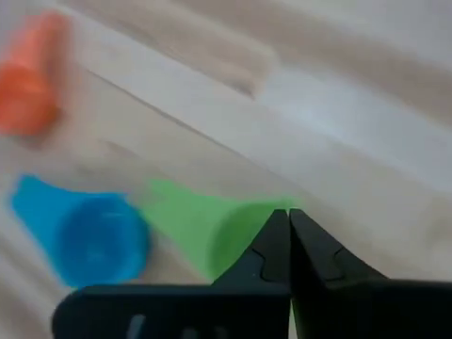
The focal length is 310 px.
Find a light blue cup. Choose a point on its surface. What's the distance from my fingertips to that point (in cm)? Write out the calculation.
Where the fingertips would meet: pixel (284, 223), depth ~ 10.9 cm
Light blue cup: pixel (88, 230), depth ~ 21.5 cm
Ahead = object depth - fingertip depth = 21.5 - 10.9 = 10.6 cm
Right of the fingertips ~ -12.7 cm
Down from the fingertips ~ 2.3 cm
Total distance = sqrt(ahead**2 + right**2 + down**2) = sqrt(10.6**2 + (-12.7)**2 + 2.3**2) = 16.7 cm
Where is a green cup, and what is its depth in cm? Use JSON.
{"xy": [212, 225], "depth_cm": 22.5}
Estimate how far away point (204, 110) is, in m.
0.24
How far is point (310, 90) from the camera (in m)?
0.23
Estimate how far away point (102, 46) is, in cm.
26.8
